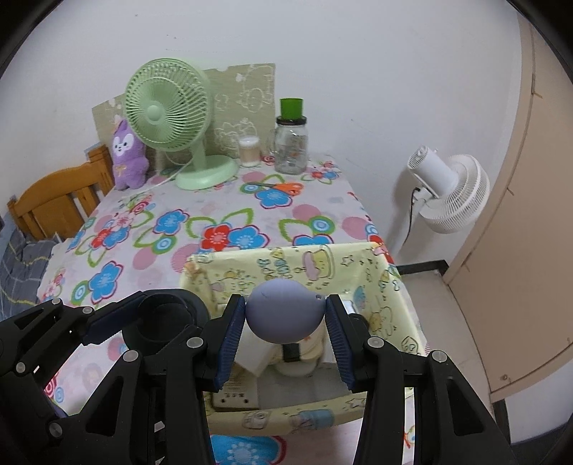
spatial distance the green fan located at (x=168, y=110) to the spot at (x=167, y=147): 10.1 centimetres
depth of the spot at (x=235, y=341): 9.4 centimetres
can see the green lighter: NO
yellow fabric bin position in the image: (x=389, y=283)
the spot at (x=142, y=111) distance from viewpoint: 30.4 centimetres
